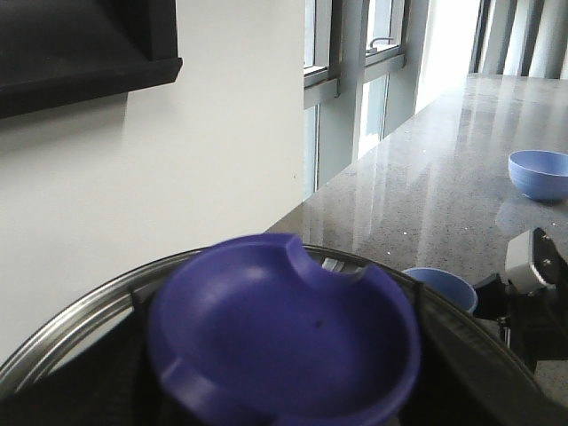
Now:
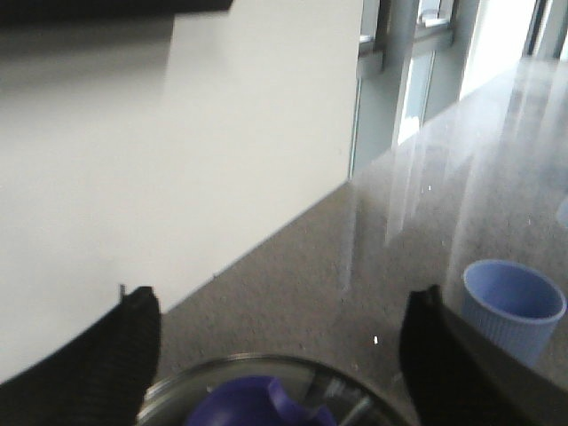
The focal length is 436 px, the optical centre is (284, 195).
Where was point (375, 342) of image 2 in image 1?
hidden
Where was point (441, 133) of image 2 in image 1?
[392, 153]
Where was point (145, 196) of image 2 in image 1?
[111, 238]
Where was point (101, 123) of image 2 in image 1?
[67, 178]
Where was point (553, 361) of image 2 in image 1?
hidden
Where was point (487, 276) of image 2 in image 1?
hidden
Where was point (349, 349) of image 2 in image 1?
hidden
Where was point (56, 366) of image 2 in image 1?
on the gripper
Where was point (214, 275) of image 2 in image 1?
hidden
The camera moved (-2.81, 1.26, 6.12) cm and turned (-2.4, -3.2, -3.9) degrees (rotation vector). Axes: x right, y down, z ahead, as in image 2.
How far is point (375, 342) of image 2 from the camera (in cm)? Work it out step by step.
Same point in image 1: hidden, so can't triangulate
Depth: about 46.8 cm
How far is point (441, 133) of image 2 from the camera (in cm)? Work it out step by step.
Same point in image 1: (392, 153)
Lens distortion: small
Without the rotation = (392, 153) rotated by (2.4, 3.2, 3.9) degrees = (422, 142)
Disparity in x = 422 - 441 = -19 px
Pixels from centre = 422 - 284 = 138 px
Depth = (focal length * move right - pixels from centre * move ahead) / disparity = (436 * (-2.81) - 138 * 6.12) / (-19) = (-1225.16 - 844.56) / (-19) = -2069.72 / (-19) = 108.9 cm
